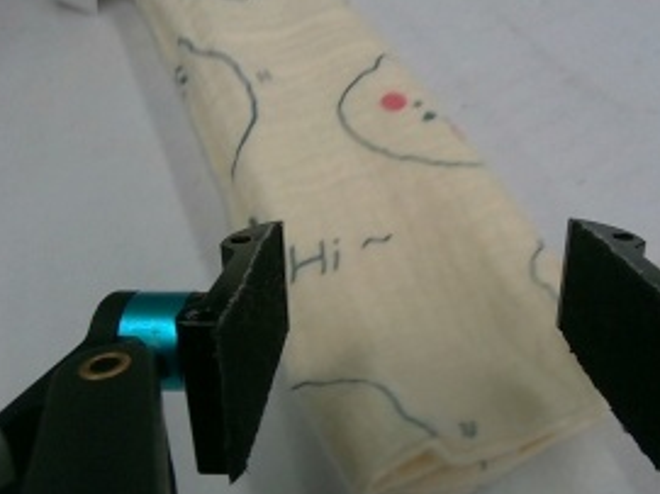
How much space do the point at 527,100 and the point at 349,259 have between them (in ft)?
0.352

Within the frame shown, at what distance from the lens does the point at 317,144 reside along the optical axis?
0.142 m

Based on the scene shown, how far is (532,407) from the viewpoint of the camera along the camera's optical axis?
0.339ft

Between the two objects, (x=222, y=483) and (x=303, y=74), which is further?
(x=303, y=74)

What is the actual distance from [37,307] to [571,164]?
167mm

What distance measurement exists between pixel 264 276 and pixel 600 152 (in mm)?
130

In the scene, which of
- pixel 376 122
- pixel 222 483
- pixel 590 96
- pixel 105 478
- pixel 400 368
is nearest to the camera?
pixel 105 478

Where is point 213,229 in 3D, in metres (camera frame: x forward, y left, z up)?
(0.166, 0.036, 0.005)

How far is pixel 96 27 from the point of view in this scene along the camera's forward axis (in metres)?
0.242

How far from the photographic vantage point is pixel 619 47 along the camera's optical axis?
0.630 ft

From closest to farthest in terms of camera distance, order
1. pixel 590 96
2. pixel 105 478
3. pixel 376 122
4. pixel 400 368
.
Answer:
pixel 105 478 < pixel 400 368 < pixel 376 122 < pixel 590 96

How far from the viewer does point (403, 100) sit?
154 mm

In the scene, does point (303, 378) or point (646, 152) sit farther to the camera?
point (646, 152)

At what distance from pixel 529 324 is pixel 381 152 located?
6.0 centimetres

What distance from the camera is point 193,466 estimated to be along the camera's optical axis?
4.98 inches

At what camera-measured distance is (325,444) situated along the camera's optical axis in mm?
122

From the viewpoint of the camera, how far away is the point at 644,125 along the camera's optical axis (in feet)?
0.553

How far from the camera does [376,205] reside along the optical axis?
0.126 m

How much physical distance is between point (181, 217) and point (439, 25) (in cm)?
13.0

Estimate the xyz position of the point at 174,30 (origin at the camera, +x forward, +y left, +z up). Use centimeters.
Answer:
(20.0, 5.8, 8.1)

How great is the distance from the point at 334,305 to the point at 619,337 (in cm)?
5.5

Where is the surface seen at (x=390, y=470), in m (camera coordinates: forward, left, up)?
(0.097, -0.011, -0.041)

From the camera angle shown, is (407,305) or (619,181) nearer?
(407,305)
